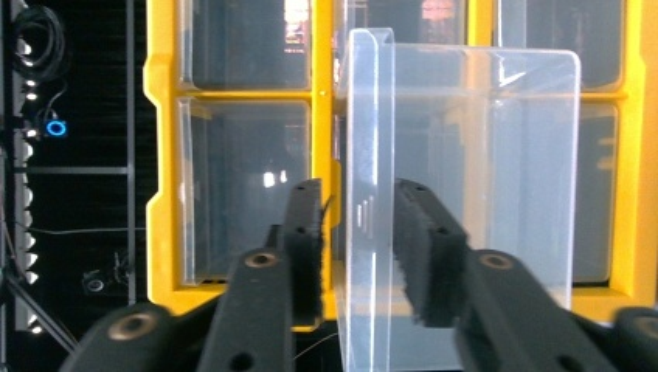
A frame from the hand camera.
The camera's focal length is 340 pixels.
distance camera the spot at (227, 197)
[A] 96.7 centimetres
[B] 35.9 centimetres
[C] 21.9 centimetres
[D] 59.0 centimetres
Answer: [C]
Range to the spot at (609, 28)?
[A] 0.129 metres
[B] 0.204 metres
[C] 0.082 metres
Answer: [B]
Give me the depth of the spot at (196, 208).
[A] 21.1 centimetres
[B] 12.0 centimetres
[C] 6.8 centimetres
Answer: [A]
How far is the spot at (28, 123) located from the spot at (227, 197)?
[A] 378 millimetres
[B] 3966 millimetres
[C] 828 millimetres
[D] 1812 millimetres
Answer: [D]
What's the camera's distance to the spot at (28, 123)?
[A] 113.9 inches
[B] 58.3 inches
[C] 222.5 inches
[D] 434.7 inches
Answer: [B]
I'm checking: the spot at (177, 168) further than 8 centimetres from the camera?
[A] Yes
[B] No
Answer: [A]
